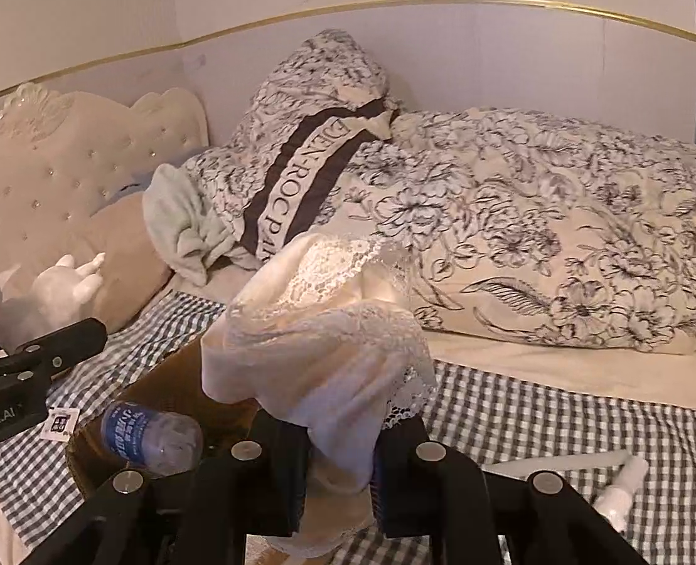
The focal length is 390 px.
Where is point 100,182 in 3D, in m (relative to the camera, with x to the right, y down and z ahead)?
(-0.940, -0.378, 1.221)

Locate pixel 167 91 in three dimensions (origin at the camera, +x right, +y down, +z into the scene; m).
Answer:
(-0.811, -0.861, 1.459)

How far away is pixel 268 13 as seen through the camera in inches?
48.45

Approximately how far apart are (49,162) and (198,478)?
1.48 m

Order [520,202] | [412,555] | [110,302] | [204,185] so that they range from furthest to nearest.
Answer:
[204,185]
[110,302]
[520,202]
[412,555]

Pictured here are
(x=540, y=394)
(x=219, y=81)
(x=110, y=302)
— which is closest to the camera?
(x=540, y=394)

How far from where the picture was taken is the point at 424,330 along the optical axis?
2.023 ft

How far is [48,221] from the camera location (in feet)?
3.47

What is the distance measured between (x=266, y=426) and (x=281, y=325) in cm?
2.5

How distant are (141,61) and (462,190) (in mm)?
1563

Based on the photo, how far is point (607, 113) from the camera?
35.05 inches

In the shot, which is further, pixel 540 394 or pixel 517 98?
pixel 517 98

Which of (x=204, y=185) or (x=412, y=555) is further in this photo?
(x=204, y=185)

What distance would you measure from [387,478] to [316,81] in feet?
3.04

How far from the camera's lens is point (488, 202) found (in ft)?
1.89

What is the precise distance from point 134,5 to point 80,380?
163.3 cm

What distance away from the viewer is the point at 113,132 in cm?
123.2

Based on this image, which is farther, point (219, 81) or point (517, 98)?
point (219, 81)

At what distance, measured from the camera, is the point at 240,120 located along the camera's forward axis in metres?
1.56

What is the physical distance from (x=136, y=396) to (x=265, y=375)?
35.0cm

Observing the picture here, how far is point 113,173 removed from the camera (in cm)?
126.6

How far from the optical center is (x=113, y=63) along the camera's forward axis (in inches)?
48.20

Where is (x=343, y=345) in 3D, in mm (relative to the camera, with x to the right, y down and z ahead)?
(-1, 13, 82)
